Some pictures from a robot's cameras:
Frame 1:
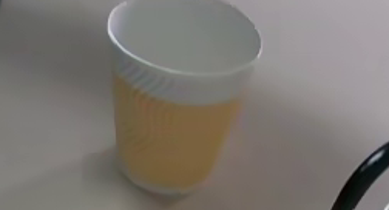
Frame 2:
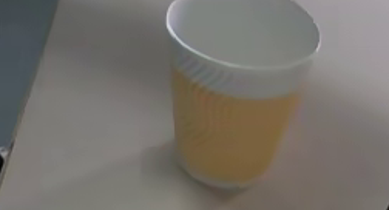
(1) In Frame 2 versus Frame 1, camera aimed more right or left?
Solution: left
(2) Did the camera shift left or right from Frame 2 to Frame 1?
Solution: right
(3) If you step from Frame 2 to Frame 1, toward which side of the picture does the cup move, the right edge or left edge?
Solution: left edge
